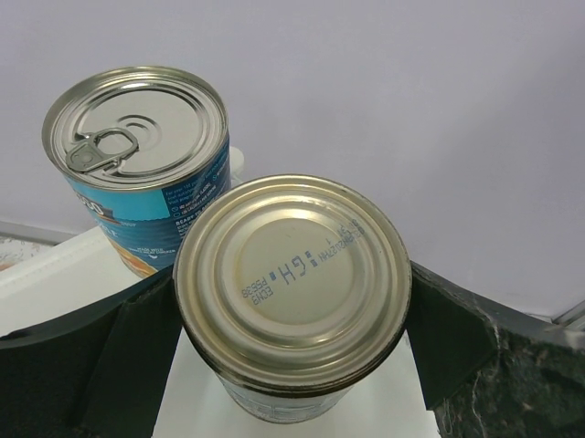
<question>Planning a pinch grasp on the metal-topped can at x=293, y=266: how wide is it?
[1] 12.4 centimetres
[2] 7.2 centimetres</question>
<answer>[2] 7.2 centimetres</answer>
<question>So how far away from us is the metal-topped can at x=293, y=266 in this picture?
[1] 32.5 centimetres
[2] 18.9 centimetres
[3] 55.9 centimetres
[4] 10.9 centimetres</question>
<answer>[4] 10.9 centimetres</answer>
